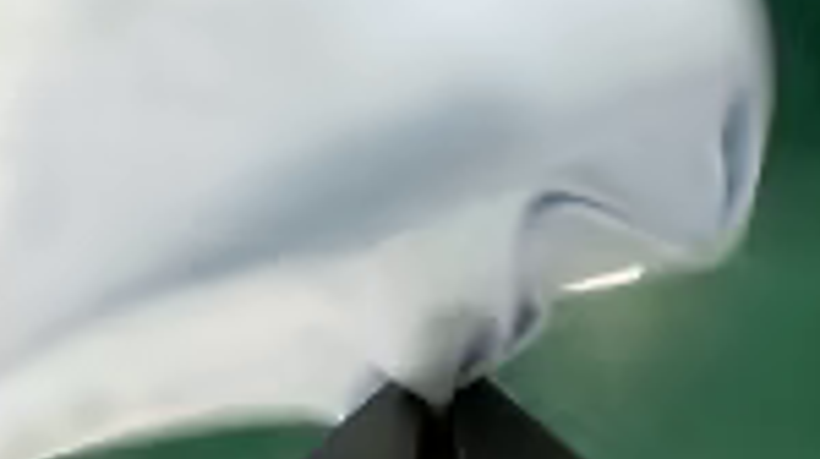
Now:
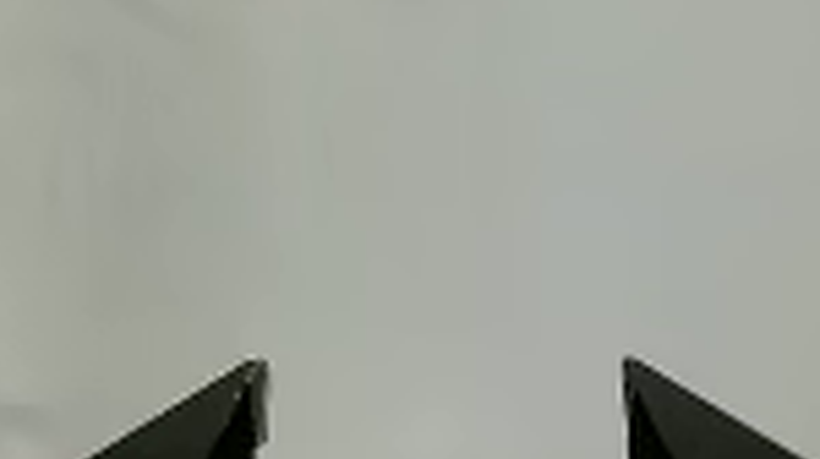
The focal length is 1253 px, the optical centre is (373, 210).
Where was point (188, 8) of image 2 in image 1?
out of view
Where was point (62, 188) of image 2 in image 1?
out of view
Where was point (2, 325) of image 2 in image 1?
out of view
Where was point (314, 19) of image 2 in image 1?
out of view
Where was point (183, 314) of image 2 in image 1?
out of view
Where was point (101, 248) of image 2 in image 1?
out of view
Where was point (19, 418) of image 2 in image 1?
out of view
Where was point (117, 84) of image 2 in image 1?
out of view
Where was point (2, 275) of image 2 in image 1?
out of view
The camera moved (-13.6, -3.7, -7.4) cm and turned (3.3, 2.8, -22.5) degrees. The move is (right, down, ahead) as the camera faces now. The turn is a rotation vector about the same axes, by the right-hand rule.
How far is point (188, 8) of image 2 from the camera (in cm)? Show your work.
Match in image 1: out of view, so can't triangulate
Depth ≈ 40.3 cm
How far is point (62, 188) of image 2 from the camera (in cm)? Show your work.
Match in image 1: out of view, so can't triangulate
Depth ≈ 44.0 cm
